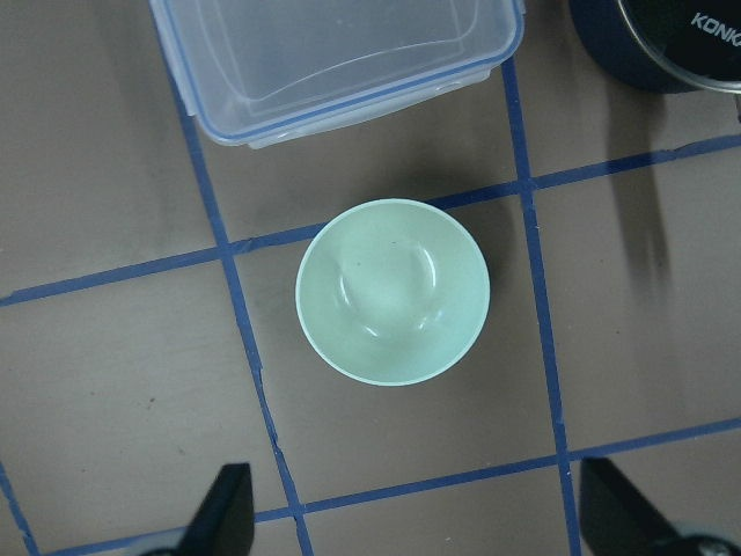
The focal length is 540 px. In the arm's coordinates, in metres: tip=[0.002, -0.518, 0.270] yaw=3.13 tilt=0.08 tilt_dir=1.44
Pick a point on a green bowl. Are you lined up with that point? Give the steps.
Green bowl: at (391, 283)
Where the gripper would land: (392, 290)
Gap right in the image ≈ -0.001 m
Gap up in the image ≈ 0.007 m
Image right, in the arm's axes = (cos(yaw), sin(yaw)) = (cos(3.13), sin(3.13)) = (-1.000, 0.012)
Image up, in the arm's axes = (-sin(yaw), cos(yaw)) = (-0.012, -1.000)
Move = gap right × image right + gap up × image up = -0.001 × (-1.000, 0.012) + 0.007 × (-0.012, -1.000) = (0.001, -0.007) m
Target = tip + move = (0.002, -0.518) + (0.001, -0.007) = (0.003, -0.525) m
Distance to move = √(0.001² + (-0.007)²) = 0.007 m
Lined up (within 0.02 m)? 0.007 < 0.02, so yes
